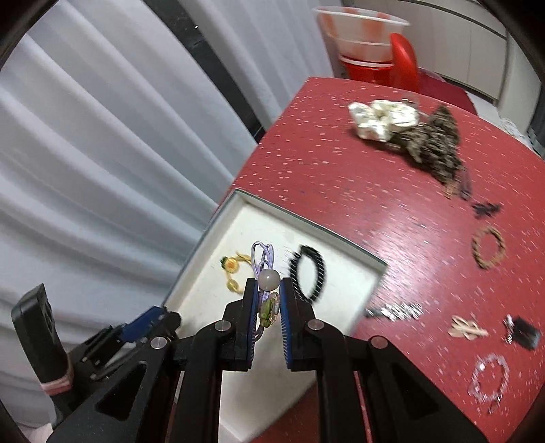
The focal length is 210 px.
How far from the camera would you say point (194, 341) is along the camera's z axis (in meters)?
0.064

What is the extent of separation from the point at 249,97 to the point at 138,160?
38.2 centimetres

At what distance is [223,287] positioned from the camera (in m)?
0.260

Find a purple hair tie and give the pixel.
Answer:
[261,258]

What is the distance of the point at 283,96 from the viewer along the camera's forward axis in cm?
58.5

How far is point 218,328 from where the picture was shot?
0.073m

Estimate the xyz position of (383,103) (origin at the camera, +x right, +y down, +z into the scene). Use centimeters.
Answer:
(16.4, -18.2, 22.2)

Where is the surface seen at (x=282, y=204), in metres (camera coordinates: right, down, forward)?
(0.021, -0.036, 0.275)

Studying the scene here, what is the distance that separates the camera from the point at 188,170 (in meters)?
0.434

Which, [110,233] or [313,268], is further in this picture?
[110,233]

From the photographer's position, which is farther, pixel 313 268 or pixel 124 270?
pixel 124 270

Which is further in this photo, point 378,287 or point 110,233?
point 110,233

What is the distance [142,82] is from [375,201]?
16.38 inches

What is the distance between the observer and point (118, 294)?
0.428 meters

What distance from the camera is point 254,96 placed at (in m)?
0.512

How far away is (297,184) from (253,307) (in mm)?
217

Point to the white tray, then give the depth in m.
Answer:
(340, 238), 0.195 m

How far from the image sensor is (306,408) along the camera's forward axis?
0.167m

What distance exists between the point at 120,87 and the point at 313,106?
0.357m
